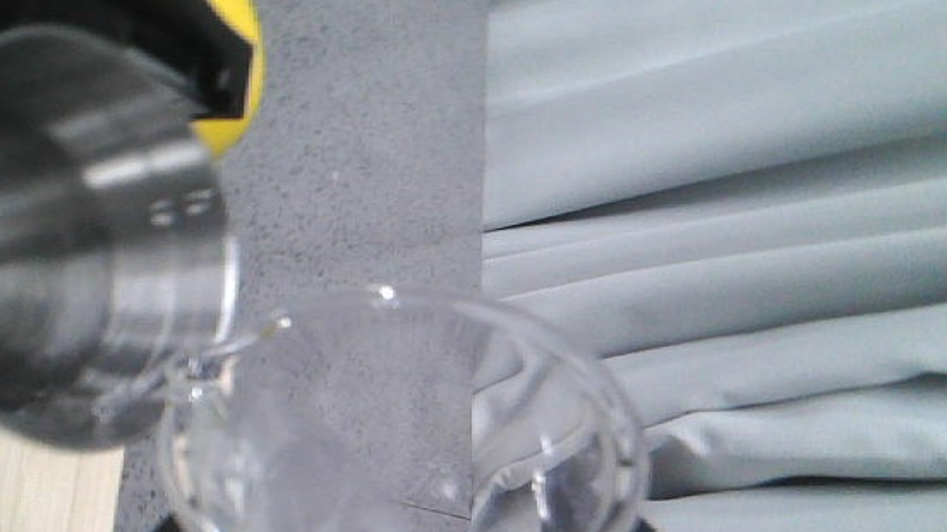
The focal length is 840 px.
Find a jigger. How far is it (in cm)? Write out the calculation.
Pixel: (42, 253)
Edges: (42, 26), (42, 440)
Span in pixels = 440 - 26 = 414 px
Real span: about 5.0 cm
Depth = focal length * real span / span in pixels = 840 * 5.0 / 414 = 10.1 cm
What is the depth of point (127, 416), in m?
0.110
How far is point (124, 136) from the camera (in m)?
0.111
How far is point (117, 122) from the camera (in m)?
0.110
